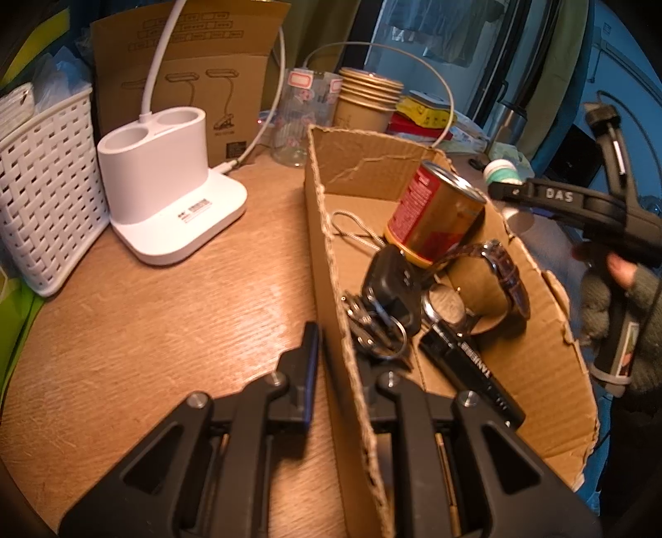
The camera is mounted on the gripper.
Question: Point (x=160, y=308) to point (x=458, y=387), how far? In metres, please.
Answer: Just about 0.182 meters.

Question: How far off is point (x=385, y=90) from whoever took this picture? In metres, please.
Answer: 0.206 meters from the camera.

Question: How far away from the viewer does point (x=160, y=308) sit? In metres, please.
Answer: About 0.125 meters.

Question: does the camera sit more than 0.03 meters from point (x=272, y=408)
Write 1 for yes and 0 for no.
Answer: 1

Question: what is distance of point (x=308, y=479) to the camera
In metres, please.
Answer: I'd say 0.088 meters.

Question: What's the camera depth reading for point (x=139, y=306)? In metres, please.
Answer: Roughly 0.121 meters.

